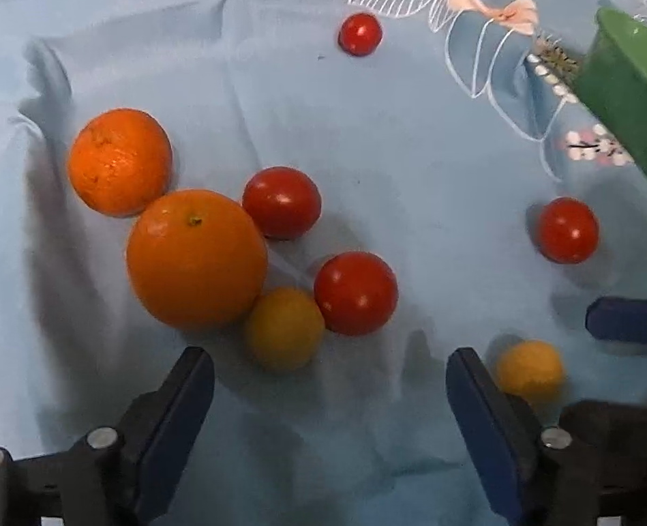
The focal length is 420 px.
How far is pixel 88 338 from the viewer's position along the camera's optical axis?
98 millimetres

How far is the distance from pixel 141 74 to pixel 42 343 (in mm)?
126

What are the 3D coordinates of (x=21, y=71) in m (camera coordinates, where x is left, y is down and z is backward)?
(0.116, -0.071, -0.117)

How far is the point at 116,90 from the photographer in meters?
0.15

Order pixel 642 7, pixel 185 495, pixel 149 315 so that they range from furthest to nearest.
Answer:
pixel 642 7, pixel 149 315, pixel 185 495

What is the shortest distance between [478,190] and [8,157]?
0.17 meters

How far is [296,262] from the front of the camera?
12.8 cm

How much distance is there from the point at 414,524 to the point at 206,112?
6.18 inches

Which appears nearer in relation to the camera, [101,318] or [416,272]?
[101,318]

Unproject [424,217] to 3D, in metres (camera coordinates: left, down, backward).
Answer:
(-0.035, -0.016, -0.141)

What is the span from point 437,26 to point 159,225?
189mm

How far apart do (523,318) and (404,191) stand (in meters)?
0.06

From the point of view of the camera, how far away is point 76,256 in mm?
110

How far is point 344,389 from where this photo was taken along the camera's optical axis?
111 millimetres

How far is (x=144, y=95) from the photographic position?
153 millimetres

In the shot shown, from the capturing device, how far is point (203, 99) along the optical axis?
6.13 inches

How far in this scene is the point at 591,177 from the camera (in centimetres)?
16.0

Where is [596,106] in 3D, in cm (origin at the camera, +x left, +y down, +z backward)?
(-14.7, -8.3, -18.0)

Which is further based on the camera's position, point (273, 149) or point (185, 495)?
point (273, 149)

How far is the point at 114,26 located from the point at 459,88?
0.17 m

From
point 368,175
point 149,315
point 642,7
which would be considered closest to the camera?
point 149,315

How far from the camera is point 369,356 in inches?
4.58

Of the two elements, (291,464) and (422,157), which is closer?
(291,464)
